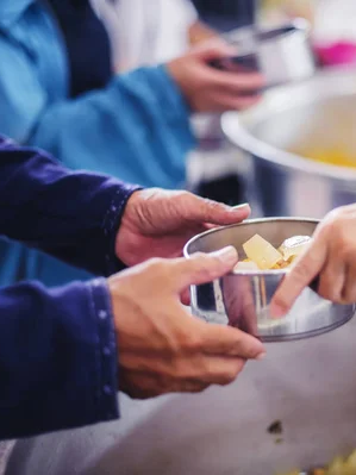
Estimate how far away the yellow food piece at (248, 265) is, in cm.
61.2
